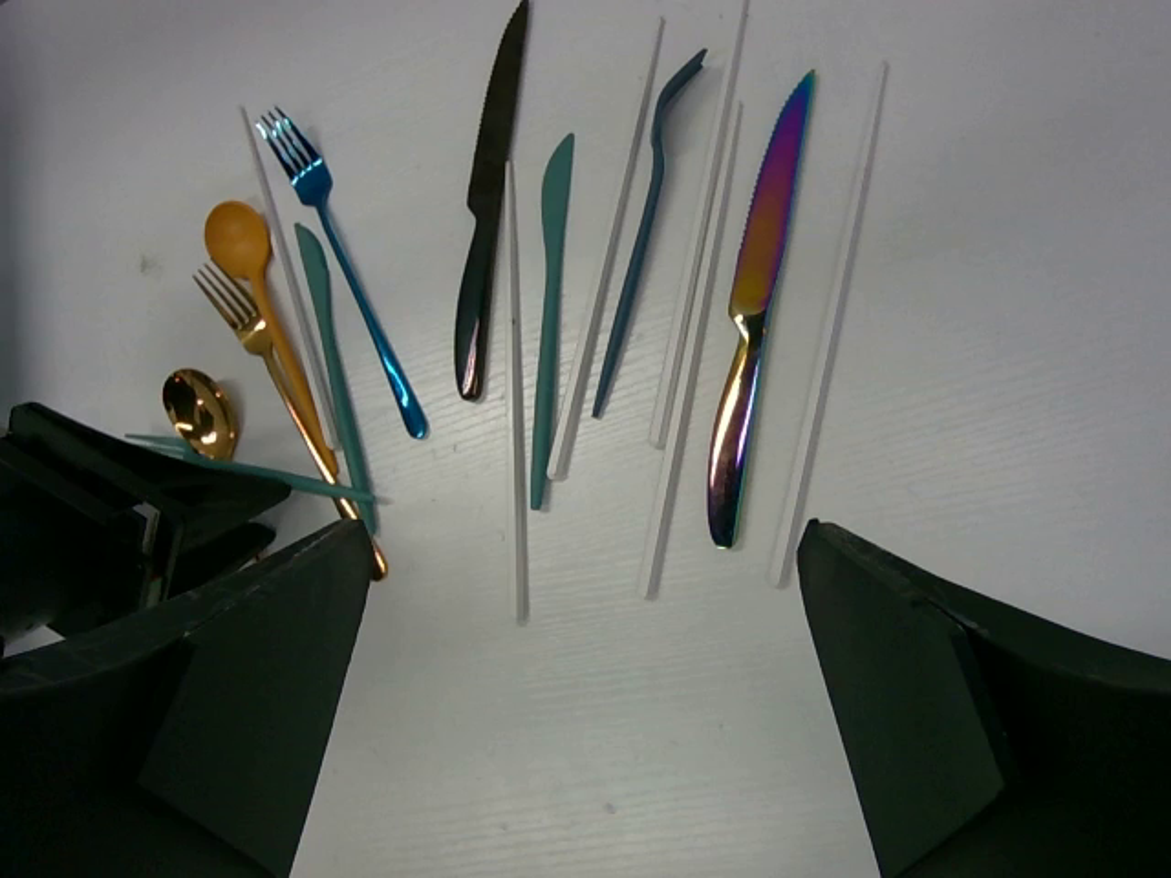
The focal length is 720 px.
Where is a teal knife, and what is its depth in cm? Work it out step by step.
Pixel: (558, 172)
Edges: (535, 509), (559, 144)
Apparent size = sqrt((559 - 535)^2 + (509 - 144)^2) = 366 px
Actual size: about 18.2 cm
Distance = focal length * actual size / apparent size = 720 * 18.2 / 366 = 35.8 cm
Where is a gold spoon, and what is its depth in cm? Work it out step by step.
Pixel: (202, 412)
Edges: (174, 372), (231, 457)
Apparent size = sqrt((231 - 174)^2 + (457 - 372)^2) = 102 px
Actual size: about 5.7 cm
Distance = focal length * actual size / apparent size = 720 * 5.7 / 102 = 40.2 cm
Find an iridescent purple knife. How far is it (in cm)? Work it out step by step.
Pixel: (771, 214)
Edges: (711, 537), (789, 98)
Apparent size = sqrt((789 - 711)^2 + (537 - 98)^2) = 446 px
Actual size: about 19.9 cm
Distance = focal length * actual size / apparent size = 720 * 19.9 / 446 = 32.1 cm
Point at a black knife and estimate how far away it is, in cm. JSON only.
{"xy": [494, 145], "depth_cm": 37.1}
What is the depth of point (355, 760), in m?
0.362
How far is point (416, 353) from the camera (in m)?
0.377
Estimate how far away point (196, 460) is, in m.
0.415
